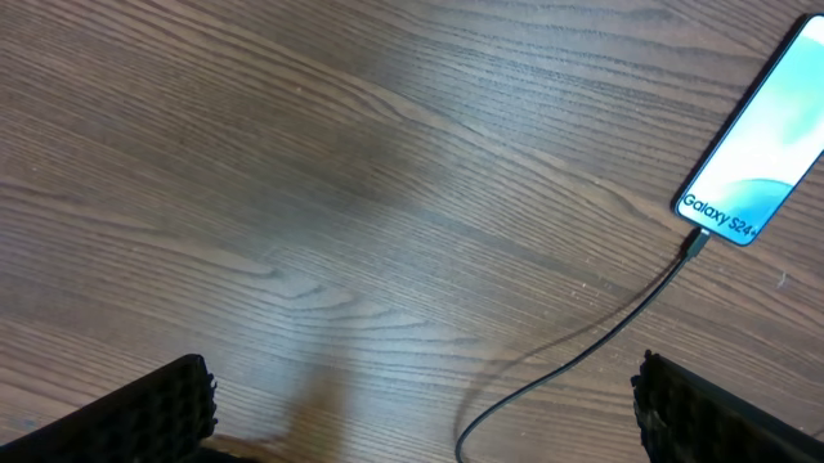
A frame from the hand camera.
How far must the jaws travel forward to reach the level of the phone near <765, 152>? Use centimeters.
I'd say 23cm.
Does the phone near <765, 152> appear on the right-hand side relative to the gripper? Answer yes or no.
yes
